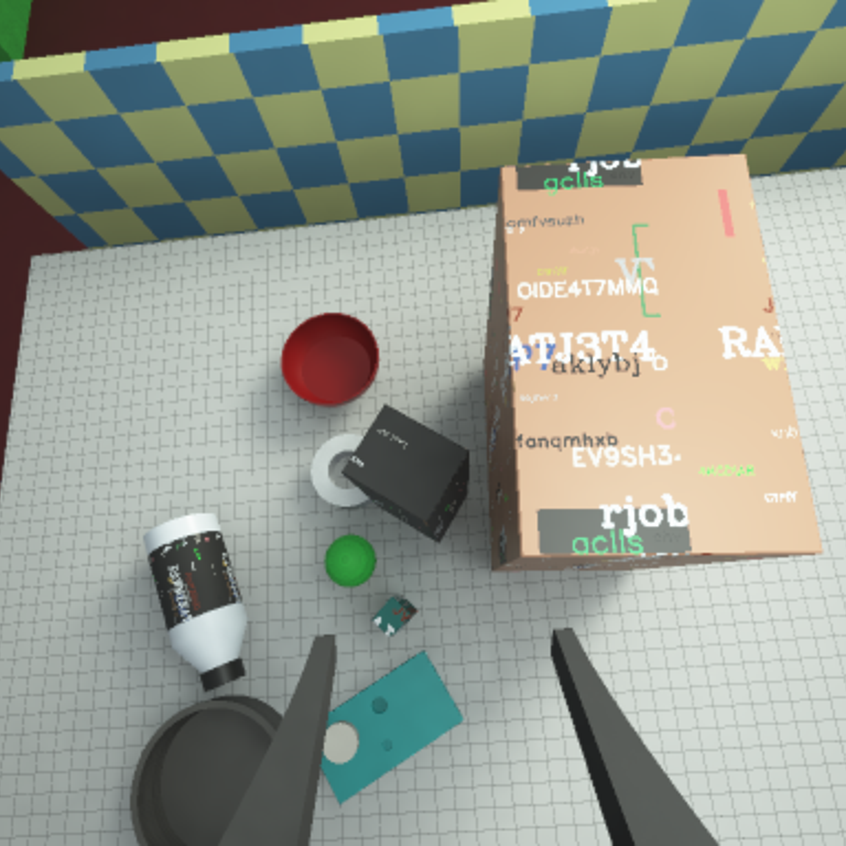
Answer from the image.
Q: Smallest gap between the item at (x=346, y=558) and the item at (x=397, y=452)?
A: Approximately 2.7 cm.
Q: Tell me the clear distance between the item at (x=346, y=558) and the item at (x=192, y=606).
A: Approximately 6.7 cm.
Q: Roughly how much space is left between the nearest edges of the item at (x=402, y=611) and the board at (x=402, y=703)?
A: Approximately 2.1 cm.
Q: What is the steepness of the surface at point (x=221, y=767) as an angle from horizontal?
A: Approximately 0 degrees.
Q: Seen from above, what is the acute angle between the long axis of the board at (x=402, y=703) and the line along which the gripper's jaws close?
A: Approximately 31 degrees.
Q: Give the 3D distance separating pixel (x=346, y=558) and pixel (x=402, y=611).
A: Approximately 6.2 cm.
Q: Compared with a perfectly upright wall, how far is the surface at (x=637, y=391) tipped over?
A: Approximately 90 degrees.
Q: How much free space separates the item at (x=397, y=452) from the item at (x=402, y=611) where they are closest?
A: Approximately 4.9 cm.
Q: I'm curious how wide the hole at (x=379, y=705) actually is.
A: Approximately 1.2 cm.
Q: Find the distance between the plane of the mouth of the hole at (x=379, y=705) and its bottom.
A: Approximately 0.8 cm.
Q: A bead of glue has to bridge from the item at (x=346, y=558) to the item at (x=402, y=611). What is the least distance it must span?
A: Approximately 2.6 cm.
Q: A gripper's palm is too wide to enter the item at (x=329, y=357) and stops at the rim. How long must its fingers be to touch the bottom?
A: Approximately 2.4 cm.
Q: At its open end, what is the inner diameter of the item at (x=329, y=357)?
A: Approximately 8.0 cm.
